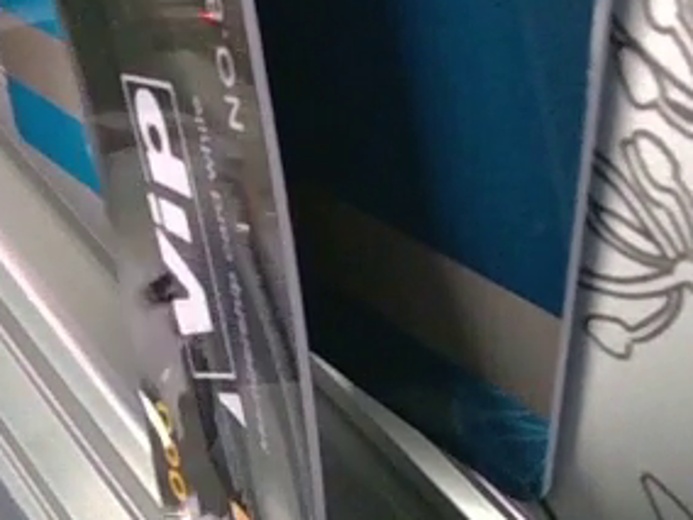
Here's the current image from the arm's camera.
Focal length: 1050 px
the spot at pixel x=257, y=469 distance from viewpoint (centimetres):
9.6
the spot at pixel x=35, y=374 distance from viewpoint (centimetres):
15.2
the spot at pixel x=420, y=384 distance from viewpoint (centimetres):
8.4
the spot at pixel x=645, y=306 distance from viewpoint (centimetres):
6.5
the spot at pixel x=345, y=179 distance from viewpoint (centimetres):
8.1
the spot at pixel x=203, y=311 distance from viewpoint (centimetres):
9.6
